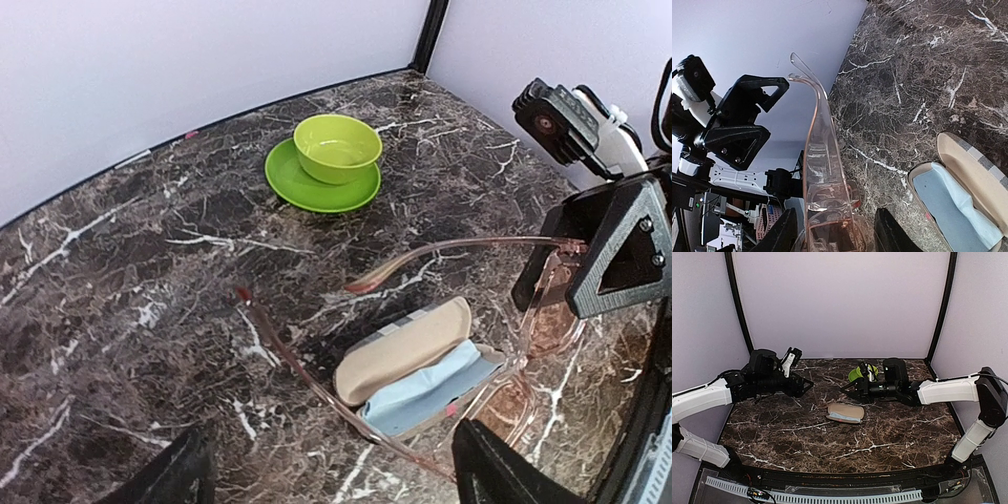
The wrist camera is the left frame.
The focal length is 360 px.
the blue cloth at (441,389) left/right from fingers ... right: 103 millimeters
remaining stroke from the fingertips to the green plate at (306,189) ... 380 millimeters
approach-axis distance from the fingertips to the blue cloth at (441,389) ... 167 millimeters
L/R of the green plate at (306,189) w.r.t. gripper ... left
